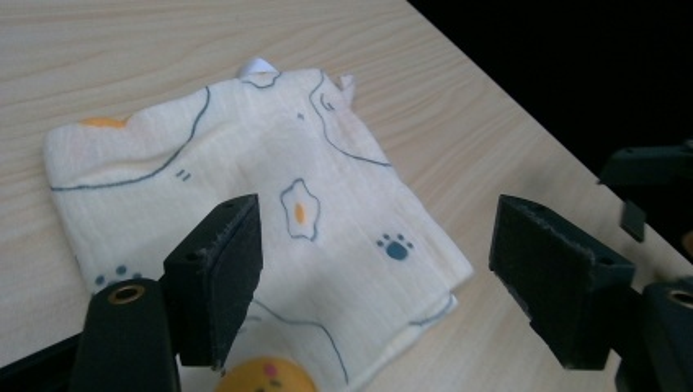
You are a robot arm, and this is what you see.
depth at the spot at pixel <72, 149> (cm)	13.7
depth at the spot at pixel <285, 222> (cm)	15.9
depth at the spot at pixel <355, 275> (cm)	15.9
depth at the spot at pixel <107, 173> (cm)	13.8
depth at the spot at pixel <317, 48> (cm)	26.8
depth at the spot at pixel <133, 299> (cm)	6.2
